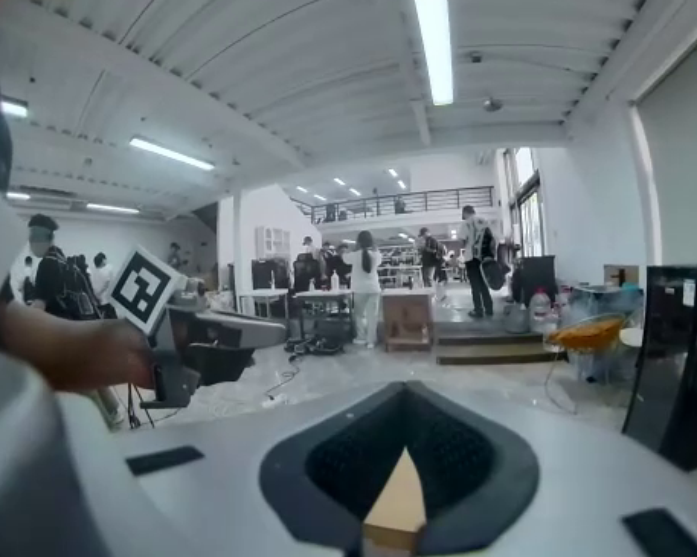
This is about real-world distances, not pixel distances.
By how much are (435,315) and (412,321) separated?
35.18 inches

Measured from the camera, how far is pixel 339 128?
2.699 m

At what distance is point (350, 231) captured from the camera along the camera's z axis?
20.367 feet

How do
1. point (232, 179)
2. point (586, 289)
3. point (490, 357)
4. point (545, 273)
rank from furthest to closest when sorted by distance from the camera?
point (232, 179), point (545, 273), point (490, 357), point (586, 289)

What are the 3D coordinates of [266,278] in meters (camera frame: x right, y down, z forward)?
(-1.486, 0.007, 4.172)

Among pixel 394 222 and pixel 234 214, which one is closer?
pixel 234 214

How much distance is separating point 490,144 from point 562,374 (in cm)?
286.1

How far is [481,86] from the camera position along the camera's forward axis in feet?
5.247

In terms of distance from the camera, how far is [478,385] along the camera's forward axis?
5.715 ft

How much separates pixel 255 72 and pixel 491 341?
3.750m

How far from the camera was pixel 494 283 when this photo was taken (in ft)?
8.846

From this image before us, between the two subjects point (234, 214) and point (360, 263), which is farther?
point (234, 214)

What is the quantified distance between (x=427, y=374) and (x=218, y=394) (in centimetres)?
206.2

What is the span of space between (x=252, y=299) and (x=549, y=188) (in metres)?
5.653

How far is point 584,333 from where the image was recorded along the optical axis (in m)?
0.991

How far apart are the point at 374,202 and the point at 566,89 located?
4974 mm

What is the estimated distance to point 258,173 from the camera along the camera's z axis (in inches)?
151.45

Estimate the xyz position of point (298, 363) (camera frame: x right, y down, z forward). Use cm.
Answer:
(-63.5, 103.5, 278.0)

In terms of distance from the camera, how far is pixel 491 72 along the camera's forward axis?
1378 millimetres

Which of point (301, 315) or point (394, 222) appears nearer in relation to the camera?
point (301, 315)

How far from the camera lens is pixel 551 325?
182.5cm

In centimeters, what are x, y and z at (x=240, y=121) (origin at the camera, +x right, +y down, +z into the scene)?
(-134.3, -177.1, 232.3)

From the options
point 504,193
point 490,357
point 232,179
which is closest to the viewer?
point 490,357
